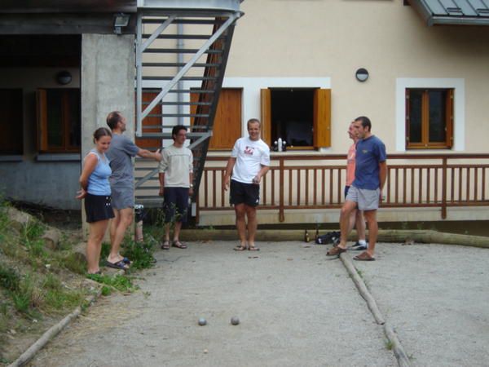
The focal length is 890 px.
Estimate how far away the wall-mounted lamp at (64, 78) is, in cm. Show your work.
Edges: (55, 77), (72, 77)
True span ~ 32.1 cm
Span in the image = 72 - 55 = 17 px
Distance = focal length * true span / span in the image = 890 * 32.1 / 17 = 1680.5 cm
